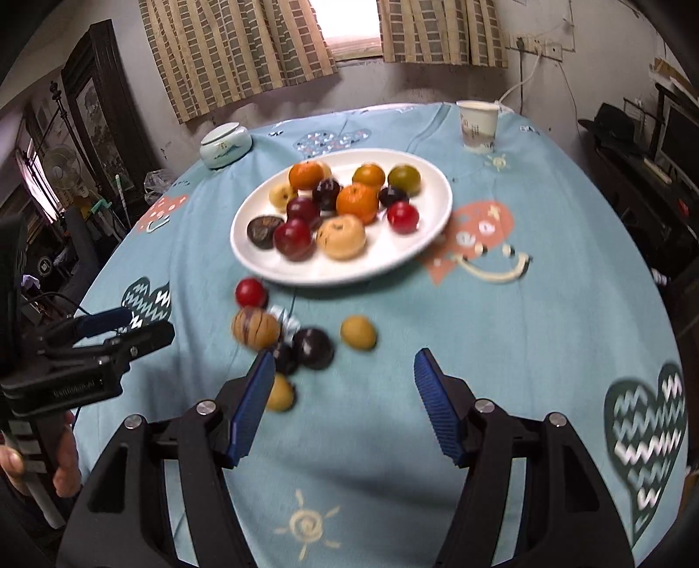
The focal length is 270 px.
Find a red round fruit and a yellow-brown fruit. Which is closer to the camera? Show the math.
Red round fruit: pixel (251, 292), depth ≈ 24.0 cm
Yellow-brown fruit: pixel (358, 333), depth ≈ 19.3 cm
Compare the depths: 19.3 < 24.0
Closer to the camera: yellow-brown fruit
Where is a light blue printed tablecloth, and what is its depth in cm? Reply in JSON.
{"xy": [524, 328], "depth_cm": 17.8}
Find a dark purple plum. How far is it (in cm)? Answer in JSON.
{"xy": [313, 348], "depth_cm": 19.5}
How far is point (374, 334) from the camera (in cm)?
19.8
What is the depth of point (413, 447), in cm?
14.8
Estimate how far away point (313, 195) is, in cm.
28.6
